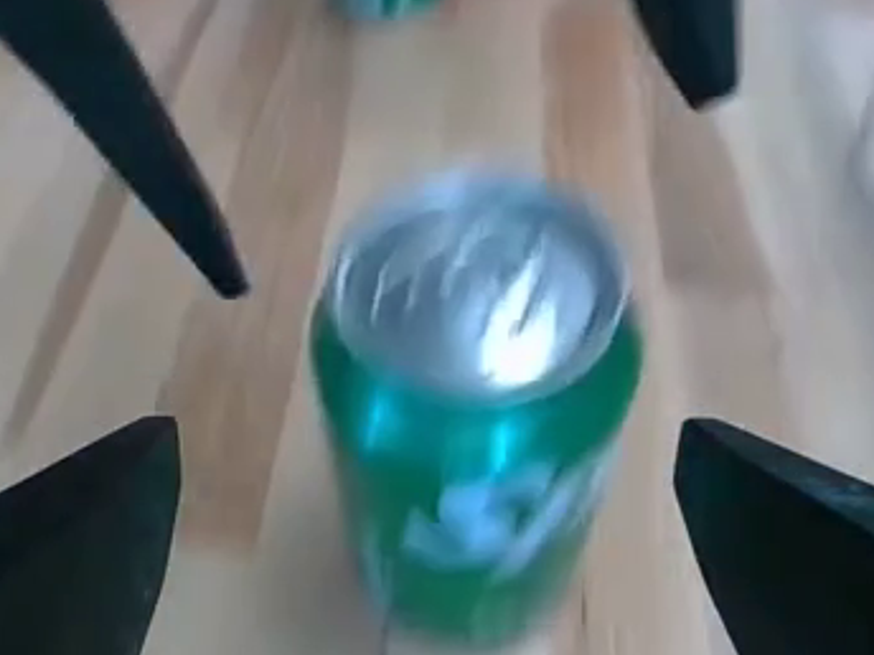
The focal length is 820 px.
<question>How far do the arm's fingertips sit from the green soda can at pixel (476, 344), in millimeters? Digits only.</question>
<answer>38</answer>
